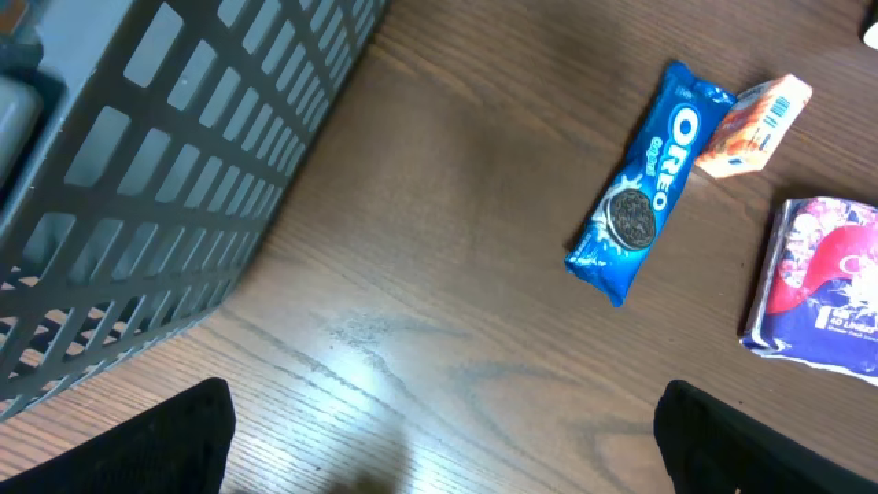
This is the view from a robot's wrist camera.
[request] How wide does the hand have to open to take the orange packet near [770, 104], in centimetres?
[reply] 5
